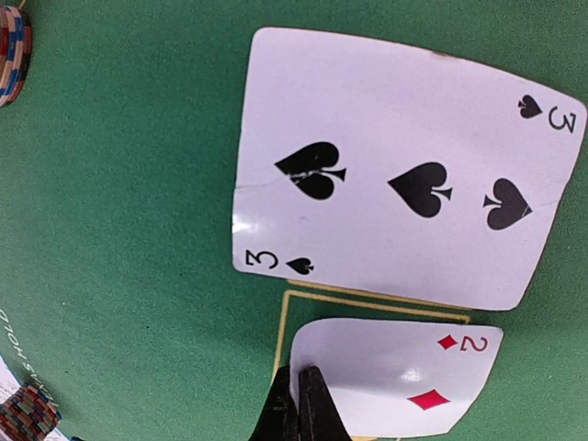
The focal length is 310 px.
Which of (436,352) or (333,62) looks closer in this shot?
(333,62)

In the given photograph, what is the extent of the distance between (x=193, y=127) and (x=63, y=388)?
0.18 meters

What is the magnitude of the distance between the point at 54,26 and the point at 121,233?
2.93 inches

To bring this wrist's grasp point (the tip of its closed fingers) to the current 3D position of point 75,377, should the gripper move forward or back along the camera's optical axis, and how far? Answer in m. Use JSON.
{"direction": "forward", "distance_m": 0.030}

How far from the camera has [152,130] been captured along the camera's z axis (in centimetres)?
7.5

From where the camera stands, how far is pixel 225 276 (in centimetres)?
8.5

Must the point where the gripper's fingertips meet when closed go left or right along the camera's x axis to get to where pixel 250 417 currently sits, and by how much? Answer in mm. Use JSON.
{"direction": "left", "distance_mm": 19}

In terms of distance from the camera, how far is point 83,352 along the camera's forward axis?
11.3cm

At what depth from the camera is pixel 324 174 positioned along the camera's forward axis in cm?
7.1

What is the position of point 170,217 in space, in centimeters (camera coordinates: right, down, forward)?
(-3.5, 0.0, 8.2)

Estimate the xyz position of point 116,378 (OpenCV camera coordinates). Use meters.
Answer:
(-0.082, 0.073, 0.114)

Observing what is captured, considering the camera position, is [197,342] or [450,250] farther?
[197,342]

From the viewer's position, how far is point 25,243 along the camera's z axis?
0.10m

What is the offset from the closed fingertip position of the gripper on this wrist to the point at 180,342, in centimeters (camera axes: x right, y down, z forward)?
(-4.1, -1.0, 0.4)

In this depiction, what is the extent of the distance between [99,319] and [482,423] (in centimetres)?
16.1

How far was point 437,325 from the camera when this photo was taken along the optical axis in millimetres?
82

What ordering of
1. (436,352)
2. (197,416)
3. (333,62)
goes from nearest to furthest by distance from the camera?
1. (333,62)
2. (436,352)
3. (197,416)

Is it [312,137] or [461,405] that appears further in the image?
[461,405]

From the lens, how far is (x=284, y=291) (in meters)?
0.08

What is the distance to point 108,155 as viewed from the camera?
0.259ft

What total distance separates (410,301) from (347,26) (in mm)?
71

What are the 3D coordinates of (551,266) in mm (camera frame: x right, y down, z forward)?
(76, 14, 70)

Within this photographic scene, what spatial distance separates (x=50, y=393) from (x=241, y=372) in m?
0.17

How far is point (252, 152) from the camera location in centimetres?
7.1

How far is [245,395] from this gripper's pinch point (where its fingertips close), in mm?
25

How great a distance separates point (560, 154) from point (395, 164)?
0.157 feet

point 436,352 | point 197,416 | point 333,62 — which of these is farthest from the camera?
point 197,416
